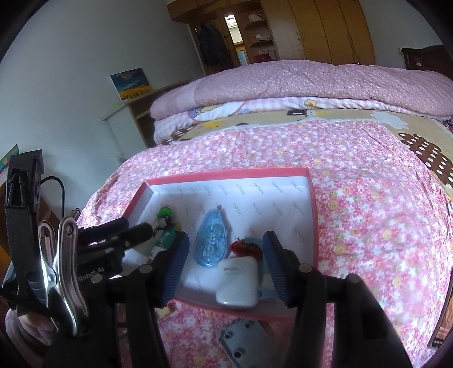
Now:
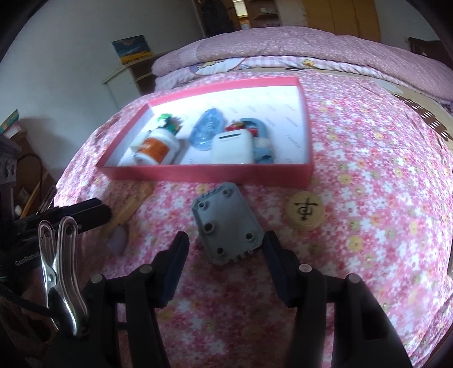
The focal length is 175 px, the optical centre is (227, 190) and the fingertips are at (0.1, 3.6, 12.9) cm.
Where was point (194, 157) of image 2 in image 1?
[201, 276]
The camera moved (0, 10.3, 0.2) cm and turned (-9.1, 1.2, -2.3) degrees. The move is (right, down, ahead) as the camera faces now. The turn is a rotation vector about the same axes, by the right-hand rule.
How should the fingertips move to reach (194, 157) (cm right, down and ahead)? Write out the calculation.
Same point in image 1: (201, 276)
Lens distortion: too large to triangulate
Depth by eye ≈ 19.3 cm
Right of the camera = (x − centre x) × depth / focal length = (194 − 227) × 19.3 / 175 = -3.6 cm
Down from the camera = (y − centre y) × depth / focal length = (157 − 190) × 19.3 / 175 = -3.6 cm
Offset = (right, down, depth) − fingertips = (-3.6, -3.6, 19.3) − (0.1, 3.6, 12.9) = (-3.7, -7.2, 6.4) cm
If I closed now, would that point be between the fingertips? no
